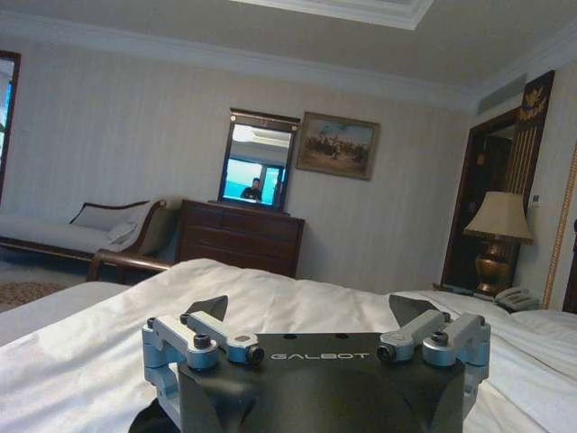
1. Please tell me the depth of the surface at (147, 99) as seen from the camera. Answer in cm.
370
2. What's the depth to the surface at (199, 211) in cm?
328
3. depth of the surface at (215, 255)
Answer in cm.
327
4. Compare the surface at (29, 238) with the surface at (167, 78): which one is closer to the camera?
surface at (29, 238)
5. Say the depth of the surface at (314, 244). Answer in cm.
374
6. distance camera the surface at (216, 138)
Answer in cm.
371
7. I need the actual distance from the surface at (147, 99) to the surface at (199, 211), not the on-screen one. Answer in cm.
141
